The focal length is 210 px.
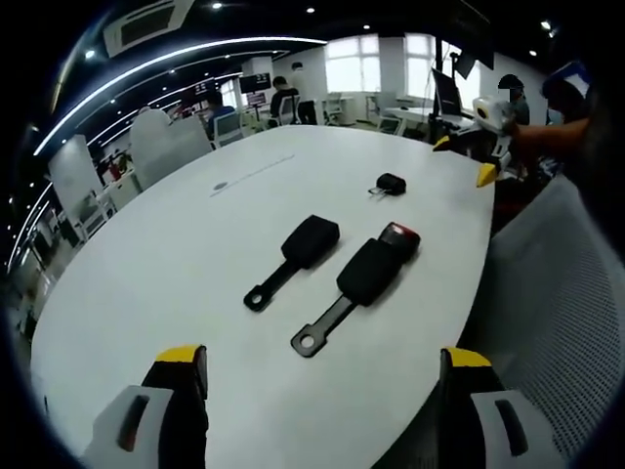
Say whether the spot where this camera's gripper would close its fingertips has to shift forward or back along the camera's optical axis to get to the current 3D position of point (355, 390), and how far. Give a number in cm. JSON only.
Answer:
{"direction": "forward", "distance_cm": 4.4}

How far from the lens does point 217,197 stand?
448mm

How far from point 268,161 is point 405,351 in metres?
0.598

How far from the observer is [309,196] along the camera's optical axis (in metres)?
0.398

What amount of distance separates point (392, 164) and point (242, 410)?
0.577 m

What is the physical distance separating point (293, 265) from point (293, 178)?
0.280 m

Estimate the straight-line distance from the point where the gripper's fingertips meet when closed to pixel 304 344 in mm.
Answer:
92

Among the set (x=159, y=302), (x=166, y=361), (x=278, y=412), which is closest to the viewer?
(x=166, y=361)

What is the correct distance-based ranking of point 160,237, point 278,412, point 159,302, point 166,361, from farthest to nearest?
point 160,237 → point 159,302 → point 278,412 → point 166,361

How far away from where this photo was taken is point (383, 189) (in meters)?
0.393

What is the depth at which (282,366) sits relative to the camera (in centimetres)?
18.2

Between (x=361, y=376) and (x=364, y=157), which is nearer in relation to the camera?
(x=361, y=376)

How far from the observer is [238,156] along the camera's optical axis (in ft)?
2.211

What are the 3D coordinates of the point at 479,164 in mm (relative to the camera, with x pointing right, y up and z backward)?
(535, 286, -513)

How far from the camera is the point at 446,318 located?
0.198 meters

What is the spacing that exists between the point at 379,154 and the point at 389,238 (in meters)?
0.398

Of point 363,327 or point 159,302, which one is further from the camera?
point 159,302

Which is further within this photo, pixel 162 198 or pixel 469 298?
pixel 162 198

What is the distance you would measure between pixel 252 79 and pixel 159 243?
409.3 cm

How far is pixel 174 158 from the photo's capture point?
824mm

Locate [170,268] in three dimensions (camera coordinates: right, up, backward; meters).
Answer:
(-0.268, -0.034, -0.293)

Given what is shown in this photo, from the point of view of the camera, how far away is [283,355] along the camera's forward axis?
0.191 metres

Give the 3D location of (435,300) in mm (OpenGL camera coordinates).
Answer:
(134, -62, -217)

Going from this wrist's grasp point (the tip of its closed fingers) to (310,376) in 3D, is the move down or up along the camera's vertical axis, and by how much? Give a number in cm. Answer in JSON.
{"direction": "down", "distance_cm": 6.5}

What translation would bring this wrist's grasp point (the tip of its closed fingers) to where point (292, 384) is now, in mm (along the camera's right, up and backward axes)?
(-33, -72, -53)

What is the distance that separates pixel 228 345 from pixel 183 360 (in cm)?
14.4

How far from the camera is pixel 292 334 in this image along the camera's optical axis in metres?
0.207
